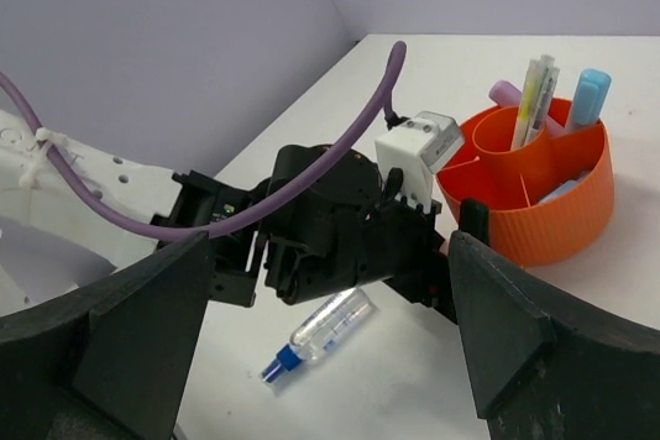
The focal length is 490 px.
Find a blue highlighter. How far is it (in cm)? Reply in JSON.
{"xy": [593, 82], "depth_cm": 37.4}
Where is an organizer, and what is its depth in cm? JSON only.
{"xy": [537, 234], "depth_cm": 39.2}
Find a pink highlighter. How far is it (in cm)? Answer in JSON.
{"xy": [506, 94], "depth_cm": 45.4}
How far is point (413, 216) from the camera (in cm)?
37.2
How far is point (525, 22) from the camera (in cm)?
72.5
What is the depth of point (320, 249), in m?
0.31
